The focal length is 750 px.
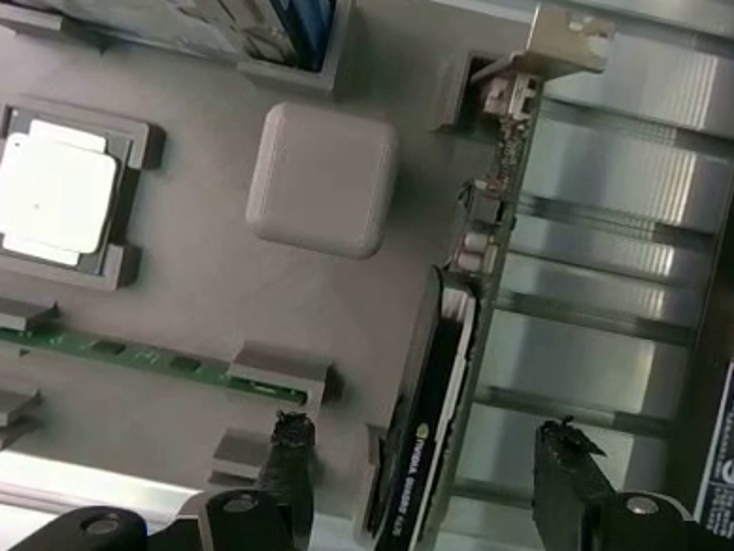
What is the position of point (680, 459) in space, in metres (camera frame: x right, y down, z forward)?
(0.125, 0.073, 0.297)

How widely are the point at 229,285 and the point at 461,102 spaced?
117 millimetres

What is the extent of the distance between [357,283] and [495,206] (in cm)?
9.0

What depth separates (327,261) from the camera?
11.64 inches

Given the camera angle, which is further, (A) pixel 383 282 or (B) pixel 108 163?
(A) pixel 383 282

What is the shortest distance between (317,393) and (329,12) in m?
0.13

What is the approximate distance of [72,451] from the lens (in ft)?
1.00

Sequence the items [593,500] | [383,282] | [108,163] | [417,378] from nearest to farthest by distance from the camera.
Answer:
[593,500] < [417,378] < [108,163] < [383,282]

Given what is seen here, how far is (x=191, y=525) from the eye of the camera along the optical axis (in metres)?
0.11

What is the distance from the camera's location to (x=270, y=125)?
0.15m

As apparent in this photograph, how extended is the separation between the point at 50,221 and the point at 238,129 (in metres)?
0.08

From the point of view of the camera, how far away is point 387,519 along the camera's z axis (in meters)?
0.23

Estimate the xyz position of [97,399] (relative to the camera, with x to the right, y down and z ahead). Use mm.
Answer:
(-107, 48, 302)

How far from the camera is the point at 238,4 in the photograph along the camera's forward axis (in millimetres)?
174

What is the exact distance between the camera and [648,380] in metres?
0.31

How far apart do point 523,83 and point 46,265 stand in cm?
18.8

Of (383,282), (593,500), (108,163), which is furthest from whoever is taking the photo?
(383,282)

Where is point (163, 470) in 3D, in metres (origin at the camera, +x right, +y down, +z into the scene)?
(-0.081, 0.078, 0.307)

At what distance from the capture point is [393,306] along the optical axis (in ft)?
0.98

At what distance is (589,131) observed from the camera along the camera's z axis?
0.29 metres

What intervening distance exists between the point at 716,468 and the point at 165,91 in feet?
0.86

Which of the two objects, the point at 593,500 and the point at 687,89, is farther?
the point at 687,89
